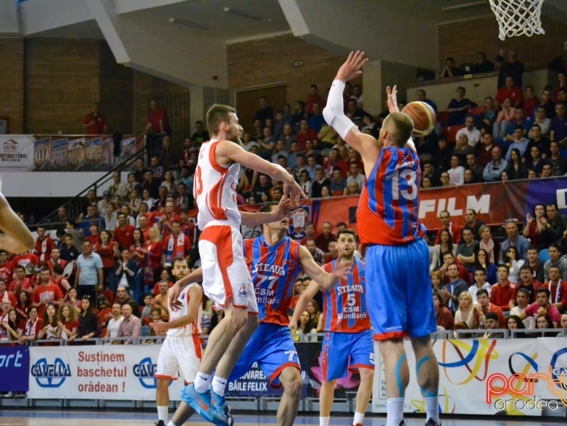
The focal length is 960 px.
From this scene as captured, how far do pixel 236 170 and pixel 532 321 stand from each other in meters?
7.44

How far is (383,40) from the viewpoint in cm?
2452

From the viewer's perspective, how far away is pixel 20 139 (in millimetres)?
28012

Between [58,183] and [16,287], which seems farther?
[58,183]

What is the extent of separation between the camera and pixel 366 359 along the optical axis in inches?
411

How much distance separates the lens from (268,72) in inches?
1147

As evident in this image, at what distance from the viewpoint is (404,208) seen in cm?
735

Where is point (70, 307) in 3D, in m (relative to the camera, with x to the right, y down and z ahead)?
(-4.22, 1.86, 18.94)

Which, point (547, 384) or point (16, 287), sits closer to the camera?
point (547, 384)

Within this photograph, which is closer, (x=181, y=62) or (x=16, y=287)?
(x=16, y=287)

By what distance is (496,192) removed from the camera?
17.4 metres

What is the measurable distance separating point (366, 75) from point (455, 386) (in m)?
12.9

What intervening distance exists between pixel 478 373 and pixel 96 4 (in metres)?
16.5

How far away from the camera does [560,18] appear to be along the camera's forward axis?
21.3 meters

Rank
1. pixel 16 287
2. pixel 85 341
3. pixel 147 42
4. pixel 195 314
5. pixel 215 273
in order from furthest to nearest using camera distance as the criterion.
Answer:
1. pixel 147 42
2. pixel 16 287
3. pixel 85 341
4. pixel 195 314
5. pixel 215 273

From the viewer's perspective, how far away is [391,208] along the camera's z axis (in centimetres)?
732

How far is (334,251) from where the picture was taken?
17.0m

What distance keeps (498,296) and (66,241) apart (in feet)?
37.7

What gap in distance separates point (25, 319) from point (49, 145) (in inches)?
356

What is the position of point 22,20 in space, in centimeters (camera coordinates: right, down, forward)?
(-806, -594, 2951)

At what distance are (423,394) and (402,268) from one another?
96 cm

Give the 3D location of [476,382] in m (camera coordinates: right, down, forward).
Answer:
(2.72, 2.38, 13.52)

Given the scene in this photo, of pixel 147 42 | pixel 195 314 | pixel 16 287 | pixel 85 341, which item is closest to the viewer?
pixel 195 314
